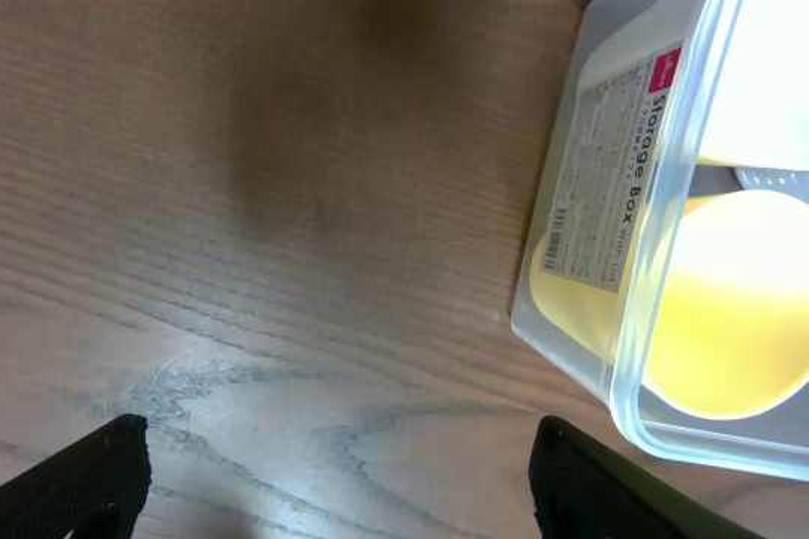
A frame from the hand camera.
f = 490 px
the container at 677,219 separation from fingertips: 0.117 m
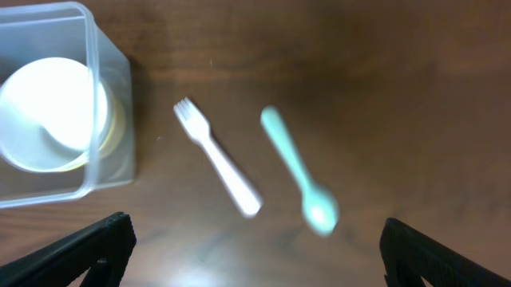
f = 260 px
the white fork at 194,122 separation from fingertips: 0.243 m
